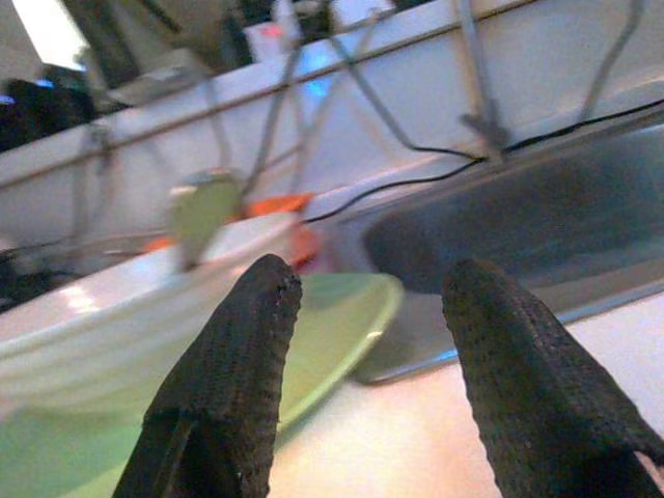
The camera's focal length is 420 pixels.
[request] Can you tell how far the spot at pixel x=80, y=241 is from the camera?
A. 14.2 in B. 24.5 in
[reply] B.
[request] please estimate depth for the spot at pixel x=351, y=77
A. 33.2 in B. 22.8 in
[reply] B.
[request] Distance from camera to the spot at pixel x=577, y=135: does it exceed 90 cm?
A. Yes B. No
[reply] B.
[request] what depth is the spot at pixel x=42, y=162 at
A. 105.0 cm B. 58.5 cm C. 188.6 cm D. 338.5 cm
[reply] B.
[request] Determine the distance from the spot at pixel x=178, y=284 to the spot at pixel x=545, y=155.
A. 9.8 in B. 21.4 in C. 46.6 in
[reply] B.
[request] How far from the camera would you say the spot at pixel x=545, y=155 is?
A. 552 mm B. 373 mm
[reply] A.
